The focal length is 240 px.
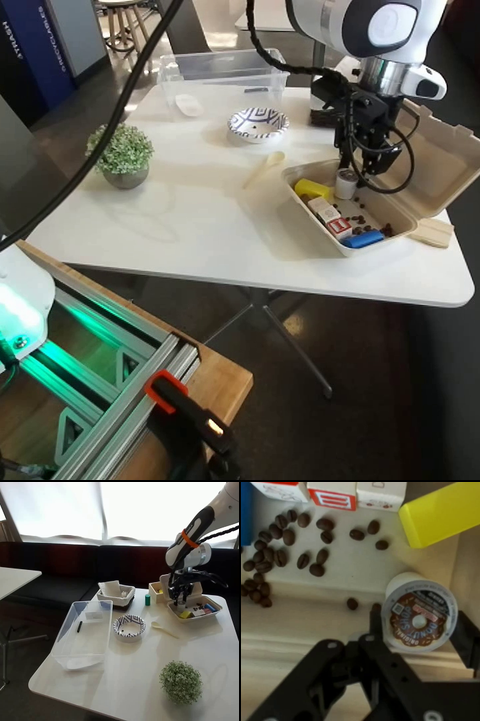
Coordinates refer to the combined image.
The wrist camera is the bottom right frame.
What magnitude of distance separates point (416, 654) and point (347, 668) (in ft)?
0.23

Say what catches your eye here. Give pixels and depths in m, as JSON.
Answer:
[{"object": "takeout box", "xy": [360, 566], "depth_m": 0.193}]

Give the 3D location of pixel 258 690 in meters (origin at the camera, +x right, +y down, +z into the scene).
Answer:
(-0.070, 0.061, 0.171)

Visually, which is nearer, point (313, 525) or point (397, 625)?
point (397, 625)

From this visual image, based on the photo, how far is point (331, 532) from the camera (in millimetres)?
185

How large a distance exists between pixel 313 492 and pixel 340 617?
3.63 inches

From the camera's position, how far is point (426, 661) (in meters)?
0.17

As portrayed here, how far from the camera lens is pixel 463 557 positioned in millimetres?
189

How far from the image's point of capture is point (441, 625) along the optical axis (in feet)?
0.49

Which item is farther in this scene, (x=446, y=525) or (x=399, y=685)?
(x=446, y=525)

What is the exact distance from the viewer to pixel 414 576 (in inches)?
6.35

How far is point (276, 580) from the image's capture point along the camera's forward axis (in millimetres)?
197

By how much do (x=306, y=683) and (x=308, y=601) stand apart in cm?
11.6

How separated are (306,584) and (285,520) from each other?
50 mm

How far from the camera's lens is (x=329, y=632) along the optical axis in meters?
0.18

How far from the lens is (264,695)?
6.80 inches

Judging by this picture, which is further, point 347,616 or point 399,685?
point 347,616

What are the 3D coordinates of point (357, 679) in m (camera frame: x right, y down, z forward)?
(-0.001, 0.039, 0.120)
